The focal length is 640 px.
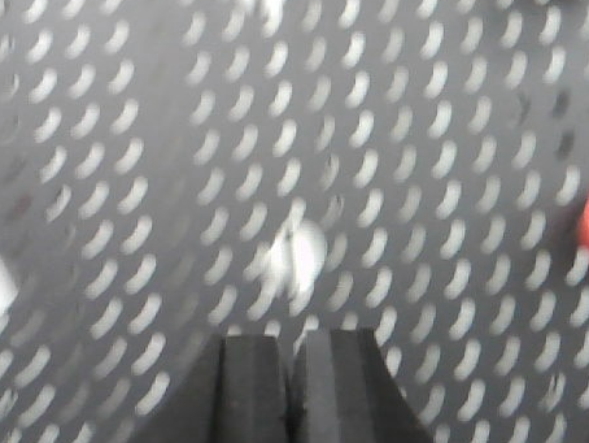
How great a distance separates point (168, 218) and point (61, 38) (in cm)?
8.0

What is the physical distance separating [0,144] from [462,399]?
20.3 centimetres

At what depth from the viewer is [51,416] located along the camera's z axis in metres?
0.252

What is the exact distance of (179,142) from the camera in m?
0.250

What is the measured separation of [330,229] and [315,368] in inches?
6.04

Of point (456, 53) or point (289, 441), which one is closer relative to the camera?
point (289, 441)

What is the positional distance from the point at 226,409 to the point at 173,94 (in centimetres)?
17.9

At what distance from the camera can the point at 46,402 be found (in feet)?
0.827

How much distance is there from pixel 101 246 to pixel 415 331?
127 mm

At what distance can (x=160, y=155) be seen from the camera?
251mm

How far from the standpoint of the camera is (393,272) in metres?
0.251

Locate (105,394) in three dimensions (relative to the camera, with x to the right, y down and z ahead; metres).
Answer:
(-0.073, 0.067, 0.251)

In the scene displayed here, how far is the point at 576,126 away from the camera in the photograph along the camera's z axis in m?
0.248

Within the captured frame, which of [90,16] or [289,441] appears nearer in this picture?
[289,441]

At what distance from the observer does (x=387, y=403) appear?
9.1cm

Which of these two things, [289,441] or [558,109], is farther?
[558,109]

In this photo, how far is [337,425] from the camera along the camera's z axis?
85mm

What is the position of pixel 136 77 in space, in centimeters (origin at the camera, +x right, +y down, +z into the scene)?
(-6.1, -5.6, 24.8)

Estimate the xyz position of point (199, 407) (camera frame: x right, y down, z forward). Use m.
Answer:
(-0.013, 0.025, 0.088)

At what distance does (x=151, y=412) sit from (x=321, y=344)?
167mm

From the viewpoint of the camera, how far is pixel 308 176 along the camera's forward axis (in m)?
0.247
